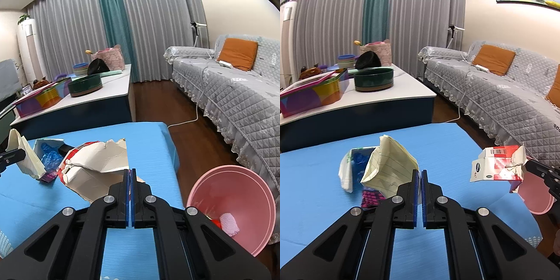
I want to know how far the torn red-and-white carton at (95, 168) is from the camera. Say it as you would aloud.
Answer: Twelve centimetres
I want to know how far pixel (193, 91) is from the camera. Say it as you would aloud.
Answer: One hundred three centimetres
I want to know how far pixel (161, 161) is from the camera. Say it as you would aloud.
Answer: Twenty-nine centimetres
I want to know how far pixel (176, 214) is from the camera. Say it as you would aloud.
Answer: Seven centimetres
I want to know how far pixel (242, 144) is from the camera. Say it as you would aloud.
Answer: Fifty centimetres
I want to know how far pixel (163, 110) is from the camera. Say it as you would aloud.
Answer: One hundred twenty-one centimetres
Pixel (224, 189) is how far from the camera? Say it as you would aloud.
Answer: Thirty-one centimetres
Give me the range from the camera to pixel (60, 56). Say it as you would aloud.
Answer: One hundred sixty-four centimetres
